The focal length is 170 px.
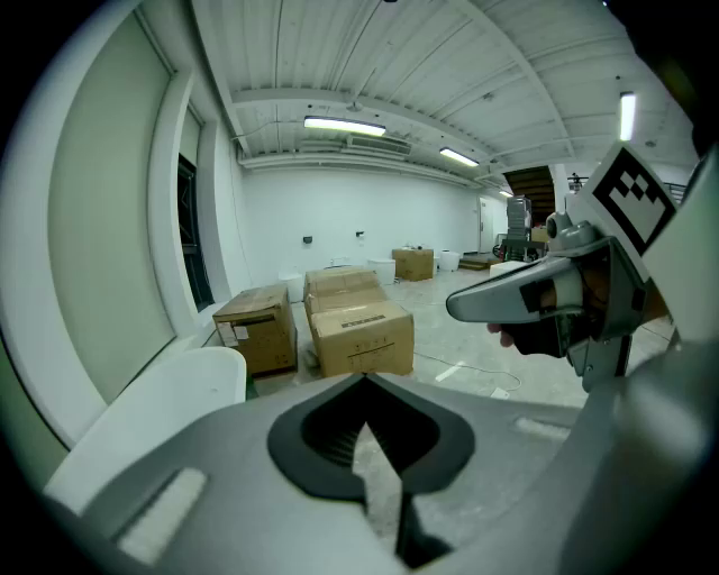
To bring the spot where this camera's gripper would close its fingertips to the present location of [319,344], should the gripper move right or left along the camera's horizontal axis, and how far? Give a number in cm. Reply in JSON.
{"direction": "left", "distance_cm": 20.4}

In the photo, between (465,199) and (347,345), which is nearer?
(347,345)

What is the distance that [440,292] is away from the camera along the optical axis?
2528mm

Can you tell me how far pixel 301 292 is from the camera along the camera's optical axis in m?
2.647

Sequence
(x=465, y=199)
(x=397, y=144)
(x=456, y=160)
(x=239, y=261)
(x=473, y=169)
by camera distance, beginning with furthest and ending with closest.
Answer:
(x=465, y=199)
(x=473, y=169)
(x=456, y=160)
(x=397, y=144)
(x=239, y=261)

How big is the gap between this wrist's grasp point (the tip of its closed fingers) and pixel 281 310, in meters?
1.015

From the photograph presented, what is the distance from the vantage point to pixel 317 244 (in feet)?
9.981

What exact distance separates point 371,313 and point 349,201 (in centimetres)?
283.6

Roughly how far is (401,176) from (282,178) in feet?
8.225

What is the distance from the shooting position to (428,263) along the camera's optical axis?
10.902ft

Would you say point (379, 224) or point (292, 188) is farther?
point (379, 224)

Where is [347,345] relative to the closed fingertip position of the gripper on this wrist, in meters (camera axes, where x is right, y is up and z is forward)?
(-0.072, -0.220, 0.703)

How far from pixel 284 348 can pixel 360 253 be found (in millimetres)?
2677

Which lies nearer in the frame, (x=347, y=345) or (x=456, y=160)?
(x=347, y=345)

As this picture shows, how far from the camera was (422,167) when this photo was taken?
3.045m

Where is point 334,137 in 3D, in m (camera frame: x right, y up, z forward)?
(-0.443, 2.562, 2.258)

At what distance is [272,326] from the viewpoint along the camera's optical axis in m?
0.974

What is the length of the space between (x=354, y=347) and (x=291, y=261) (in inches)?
100.29

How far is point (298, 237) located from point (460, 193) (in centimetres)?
459.2

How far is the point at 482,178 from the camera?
11.221 feet

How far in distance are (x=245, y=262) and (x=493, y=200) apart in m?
7.479

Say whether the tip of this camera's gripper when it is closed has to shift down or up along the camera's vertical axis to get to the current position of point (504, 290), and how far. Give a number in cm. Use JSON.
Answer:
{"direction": "up", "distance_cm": 5.3}

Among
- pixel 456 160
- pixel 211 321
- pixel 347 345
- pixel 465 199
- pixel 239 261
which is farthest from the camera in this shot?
pixel 465 199

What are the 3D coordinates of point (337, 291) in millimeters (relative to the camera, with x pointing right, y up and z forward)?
(-158, -10, 1152)

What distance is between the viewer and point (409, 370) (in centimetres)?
102.4

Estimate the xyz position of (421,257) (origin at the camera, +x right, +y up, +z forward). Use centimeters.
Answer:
(121.0, 64.2, 321.9)

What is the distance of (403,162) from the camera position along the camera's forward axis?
9.382ft
